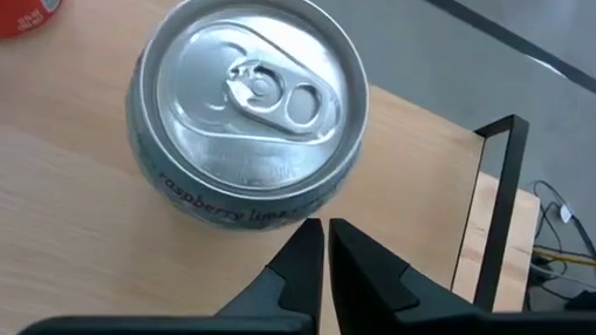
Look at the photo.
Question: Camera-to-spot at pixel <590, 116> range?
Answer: around 165 cm

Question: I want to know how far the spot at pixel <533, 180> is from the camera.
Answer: around 150 cm

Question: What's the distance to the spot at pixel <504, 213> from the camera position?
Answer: around 21 cm

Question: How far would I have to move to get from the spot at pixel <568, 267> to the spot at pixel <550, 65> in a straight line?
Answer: around 85 cm

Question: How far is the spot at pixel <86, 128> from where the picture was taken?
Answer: around 19 cm

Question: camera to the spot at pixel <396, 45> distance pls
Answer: around 146 cm

